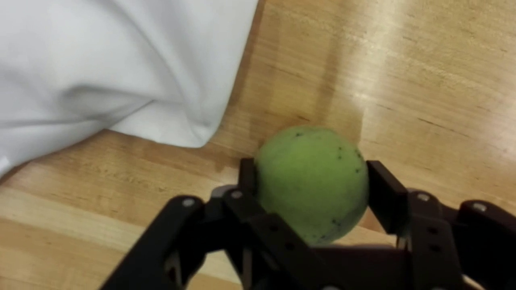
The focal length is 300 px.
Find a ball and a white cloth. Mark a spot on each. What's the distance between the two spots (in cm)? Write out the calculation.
Ball: at (312, 181), depth ≈ 13.7 cm
White cloth: at (140, 60), depth ≈ 14.9 cm
Difference across the image ≈ 10.3 cm
Depth difference = 14.9 − 13.7 = 1.2 cm
Straight-line distance = √(difference across the image² + depth difference²) = √(10.3² + 1.2²) = 10.4 cm
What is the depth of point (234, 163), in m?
0.20
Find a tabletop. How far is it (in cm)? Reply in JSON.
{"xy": [443, 80], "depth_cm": 17.8}
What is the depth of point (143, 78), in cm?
15.2
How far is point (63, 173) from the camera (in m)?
0.20
